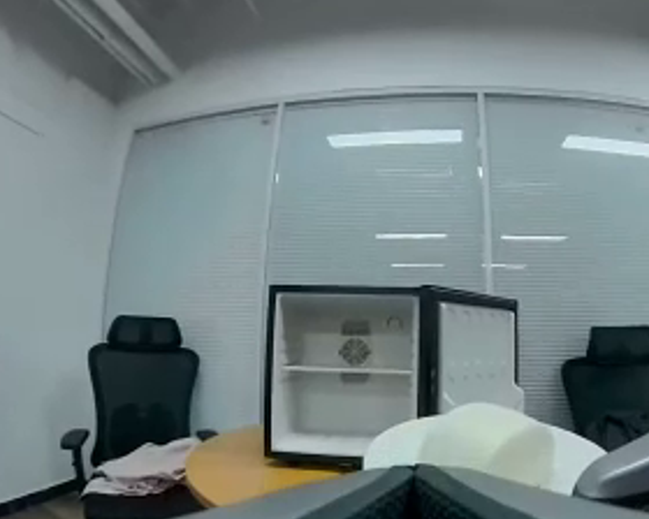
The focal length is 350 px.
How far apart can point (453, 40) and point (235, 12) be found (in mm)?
1570

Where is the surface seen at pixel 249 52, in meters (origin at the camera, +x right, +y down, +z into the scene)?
(-0.530, -1.344, 2.188)

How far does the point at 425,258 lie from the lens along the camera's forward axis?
5.063ft

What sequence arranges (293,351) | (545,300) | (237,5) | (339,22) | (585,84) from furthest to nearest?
(237,5)
(339,22)
(585,84)
(545,300)
(293,351)

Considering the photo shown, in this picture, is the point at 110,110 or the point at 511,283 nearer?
the point at 511,283

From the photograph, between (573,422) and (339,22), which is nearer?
(573,422)

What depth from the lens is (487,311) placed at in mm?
892

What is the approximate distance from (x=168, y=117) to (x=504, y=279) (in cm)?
224.7

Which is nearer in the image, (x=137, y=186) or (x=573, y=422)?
(x=573, y=422)

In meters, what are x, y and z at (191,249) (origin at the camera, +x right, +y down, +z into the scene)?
(-0.727, -0.063, 1.931)

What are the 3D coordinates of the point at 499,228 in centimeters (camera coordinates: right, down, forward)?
(78.9, -15.9, 146.4)

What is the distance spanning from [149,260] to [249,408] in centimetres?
102.5

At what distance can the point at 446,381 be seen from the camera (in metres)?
0.762

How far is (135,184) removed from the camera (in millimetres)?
2189

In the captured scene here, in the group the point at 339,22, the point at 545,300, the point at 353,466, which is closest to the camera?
the point at 353,466

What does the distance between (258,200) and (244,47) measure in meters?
1.158

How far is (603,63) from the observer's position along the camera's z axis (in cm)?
149.1

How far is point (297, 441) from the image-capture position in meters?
0.881

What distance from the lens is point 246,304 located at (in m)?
1.749

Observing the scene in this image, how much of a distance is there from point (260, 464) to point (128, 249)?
170.6 cm

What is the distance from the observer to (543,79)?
5.164 ft

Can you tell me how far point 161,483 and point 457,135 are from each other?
2.023 metres

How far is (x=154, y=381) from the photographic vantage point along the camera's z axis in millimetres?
1565
